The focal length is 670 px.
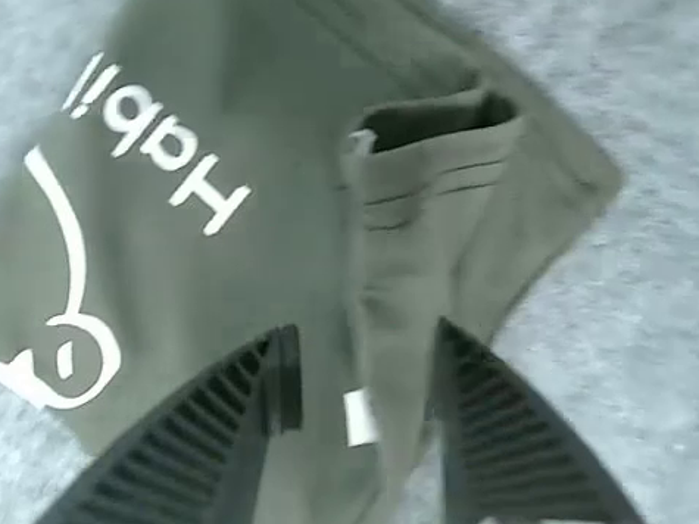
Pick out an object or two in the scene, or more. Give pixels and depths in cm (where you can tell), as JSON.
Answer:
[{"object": "folded sleeve strip", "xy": [423, 202]}, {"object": "dark olive shirt", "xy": [209, 143], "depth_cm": 18.5}]

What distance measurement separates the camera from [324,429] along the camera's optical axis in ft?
0.681

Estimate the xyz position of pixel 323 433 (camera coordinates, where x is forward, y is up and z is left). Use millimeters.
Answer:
(208, -52, 8)

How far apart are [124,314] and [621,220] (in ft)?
0.487

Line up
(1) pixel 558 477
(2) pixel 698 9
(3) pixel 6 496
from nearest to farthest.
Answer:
(1) pixel 558 477
(2) pixel 698 9
(3) pixel 6 496

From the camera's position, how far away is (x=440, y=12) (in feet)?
0.565

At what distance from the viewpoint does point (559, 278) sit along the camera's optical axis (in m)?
0.198

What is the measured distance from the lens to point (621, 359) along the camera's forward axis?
0.679ft

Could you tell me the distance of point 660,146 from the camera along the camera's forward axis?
18.4 centimetres

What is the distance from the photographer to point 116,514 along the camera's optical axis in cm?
8.6

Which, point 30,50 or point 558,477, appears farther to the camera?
point 30,50

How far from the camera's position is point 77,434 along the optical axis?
21.8cm

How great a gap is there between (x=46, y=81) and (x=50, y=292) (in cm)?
6.3

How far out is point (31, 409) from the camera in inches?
8.65

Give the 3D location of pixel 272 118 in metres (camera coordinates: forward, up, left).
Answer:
(0.183, 0.040, 0.021)

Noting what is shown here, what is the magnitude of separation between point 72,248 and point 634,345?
6.69 inches

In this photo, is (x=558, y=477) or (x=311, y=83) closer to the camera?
(x=558, y=477)

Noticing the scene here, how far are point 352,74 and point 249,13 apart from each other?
0.103 feet
